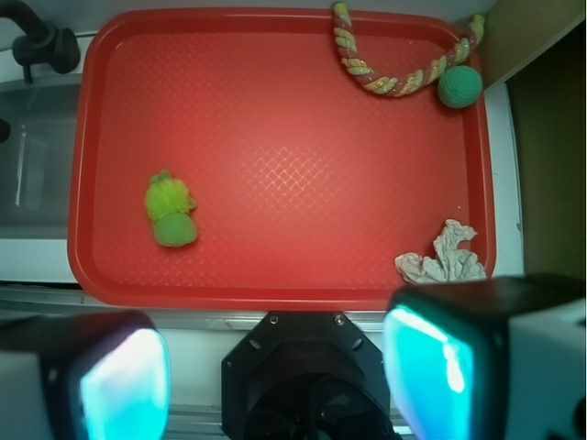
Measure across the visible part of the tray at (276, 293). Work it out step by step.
True size ~ 41.4 cm
Edges: (73, 159), (489, 159)
Apparent size = 489 - 73 = 416 px
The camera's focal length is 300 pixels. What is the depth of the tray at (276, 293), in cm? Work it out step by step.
Depth = focal length * true size / apparent size = 300 * 41.4 / 416 = 29.9 cm
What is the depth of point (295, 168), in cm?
30.4
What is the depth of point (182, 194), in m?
0.279
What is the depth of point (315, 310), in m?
0.278
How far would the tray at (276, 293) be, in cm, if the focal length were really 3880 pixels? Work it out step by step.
Depth = focal length * true size / apparent size = 3880 * 41.4 / 416 = 386.1 cm
